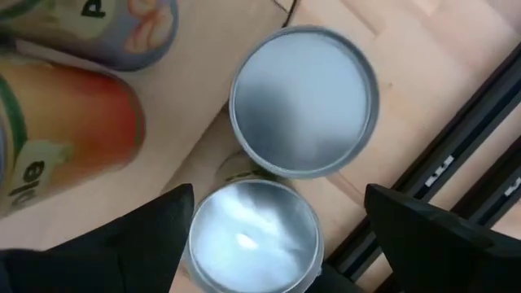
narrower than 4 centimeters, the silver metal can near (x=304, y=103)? nope
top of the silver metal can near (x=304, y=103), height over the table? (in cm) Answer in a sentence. It reaches 9.8 centimeters.
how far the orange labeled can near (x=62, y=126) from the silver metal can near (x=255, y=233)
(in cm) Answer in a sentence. I'd say 9.0 centimeters.
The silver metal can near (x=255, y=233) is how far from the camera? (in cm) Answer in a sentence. It's roughly 12.5 centimeters from the lens.
